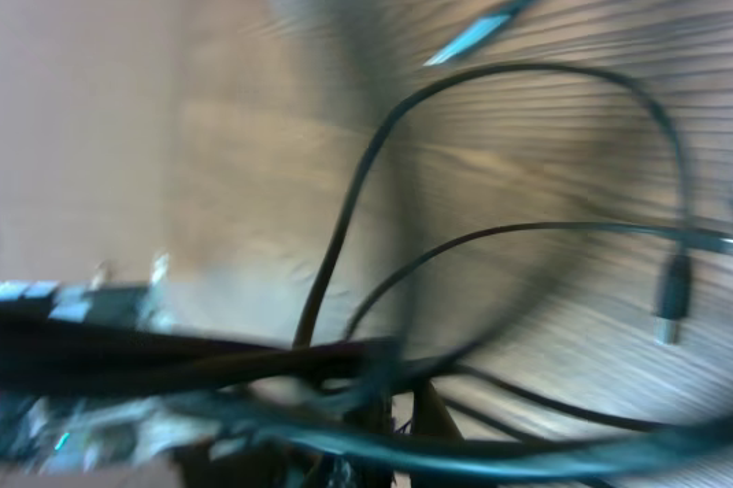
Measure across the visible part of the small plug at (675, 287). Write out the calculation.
Actual size ≈ 5.1 cm
Opposite edges: (667, 343), (680, 254)
Size in the image = √((680 - 667)² + (343 - 254)²) = 90 px
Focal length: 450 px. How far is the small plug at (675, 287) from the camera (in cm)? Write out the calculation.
Depth = focal length · actual size / size in the image = 450 · 5.1 / 90 = 25.5 cm
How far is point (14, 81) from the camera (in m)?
0.694
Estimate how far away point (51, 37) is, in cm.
70.9
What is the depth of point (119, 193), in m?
0.838
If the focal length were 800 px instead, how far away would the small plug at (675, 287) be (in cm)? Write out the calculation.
Depth = focal length · actual size / size in the image = 800 · 5.1 / 90 = 45.3 cm
